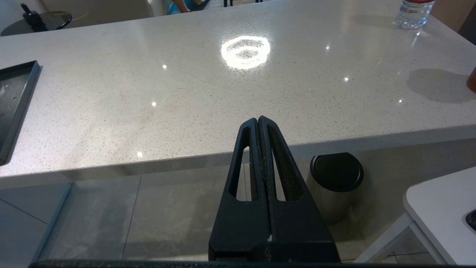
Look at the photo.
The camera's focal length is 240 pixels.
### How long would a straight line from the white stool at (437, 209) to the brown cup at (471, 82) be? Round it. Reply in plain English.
Looks like 24 centimeters.

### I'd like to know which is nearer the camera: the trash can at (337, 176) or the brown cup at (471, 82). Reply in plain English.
The brown cup is nearer.

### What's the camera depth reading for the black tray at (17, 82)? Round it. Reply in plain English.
The depth is 57 centimeters.

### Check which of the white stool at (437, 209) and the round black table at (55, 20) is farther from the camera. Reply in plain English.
the round black table

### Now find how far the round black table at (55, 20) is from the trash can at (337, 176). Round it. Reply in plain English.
I get 189 centimeters.

